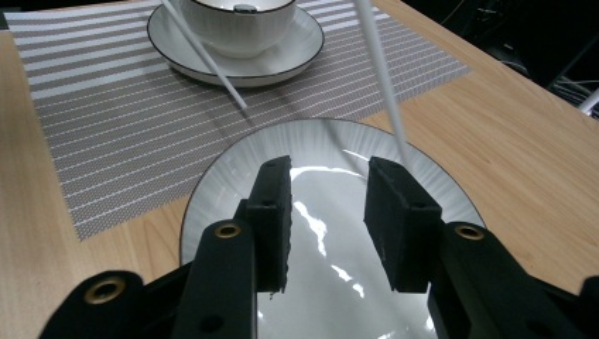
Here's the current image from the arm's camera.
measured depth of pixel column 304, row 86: 32.1 centimetres
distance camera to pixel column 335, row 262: 19.5 centimetres
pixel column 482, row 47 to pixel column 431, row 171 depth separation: 144.7 centimetres
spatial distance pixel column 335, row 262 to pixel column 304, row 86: 19.3 centimetres
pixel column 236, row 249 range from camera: 6.5 centimetres
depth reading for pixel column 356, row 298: 18.2 centimetres
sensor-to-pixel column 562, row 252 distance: 23.5 centimetres
